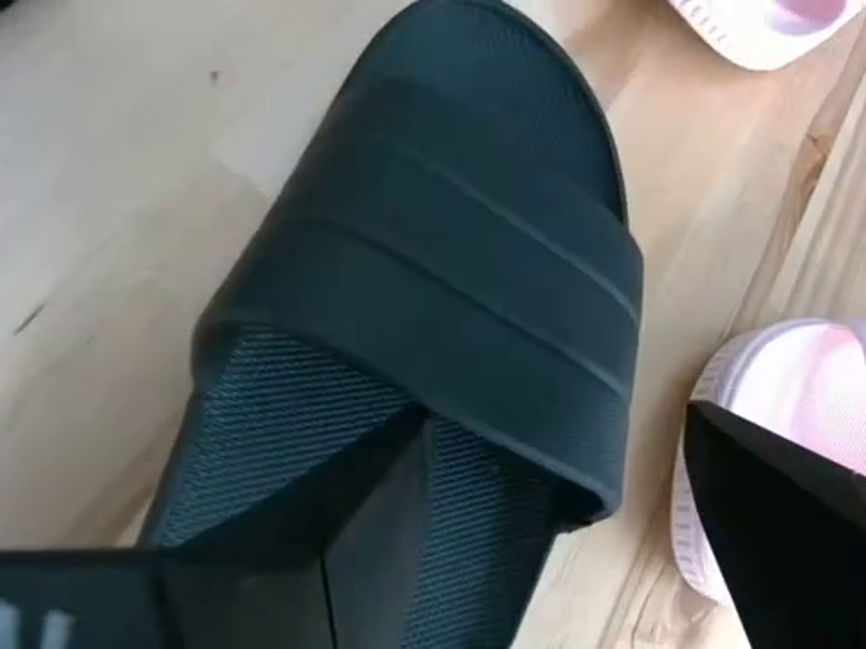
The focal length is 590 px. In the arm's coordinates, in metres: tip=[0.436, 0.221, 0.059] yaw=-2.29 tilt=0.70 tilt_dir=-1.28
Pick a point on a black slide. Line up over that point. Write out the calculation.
Black slide: pixel (511, 309)
Spot straight below the gripper: (548, 427)
Gap right in the picture ≈ -0.008 m
Gap up in the picture ≈ 0.024 m
Picture right, in the arm's axes = (cos(yaw), sin(yaw)) = (cos(-2.29), sin(-2.29)) = (-0.659, -0.752)
Picture up, in the arm's axes = (-sin(yaw), cos(yaw)) = (0.752, -0.659)
Move = gap right · picture right + gap up · picture up = -0.008 · (-0.659, -0.752) + 0.024 · (0.752, -0.659) = (0.023, -0.010) m
New position = tip + move = (0.436, 0.221) + (0.023, -0.010) = (0.459, 0.211) m
Distance to move = √(0.023² + (-0.010)²) = 0.025 m
Already lined up (within 0.02 m)? 0.025 ≥ 0.02, so no
